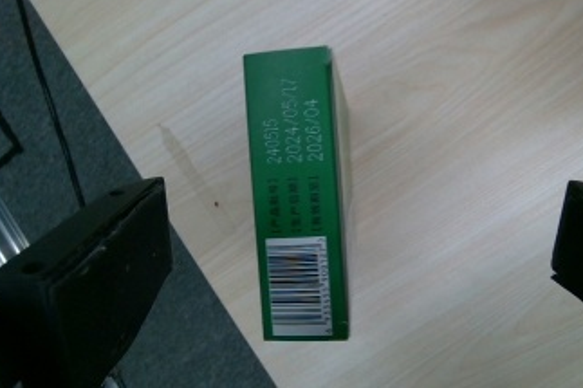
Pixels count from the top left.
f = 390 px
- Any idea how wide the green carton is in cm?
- 2.8cm
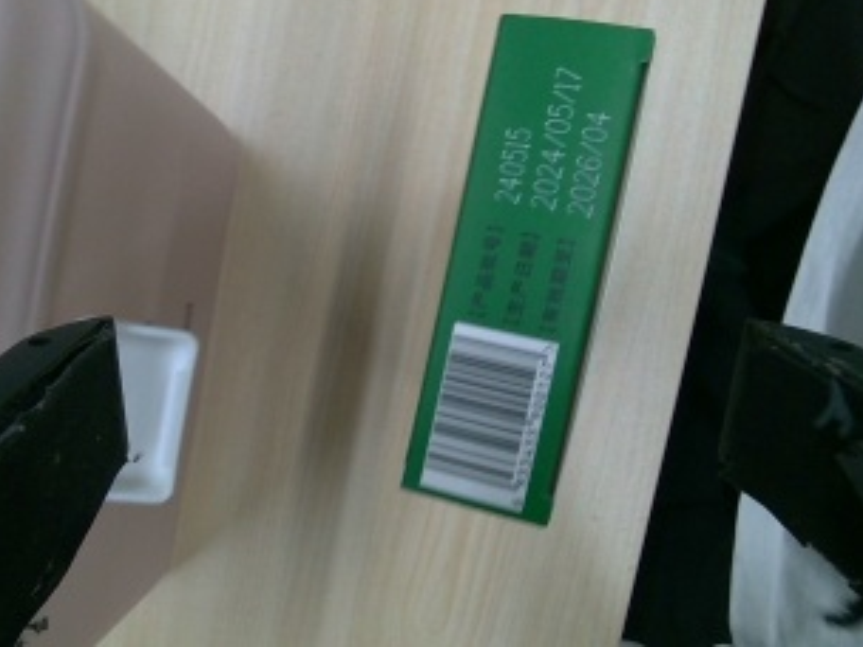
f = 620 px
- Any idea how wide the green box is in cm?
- 2.7cm
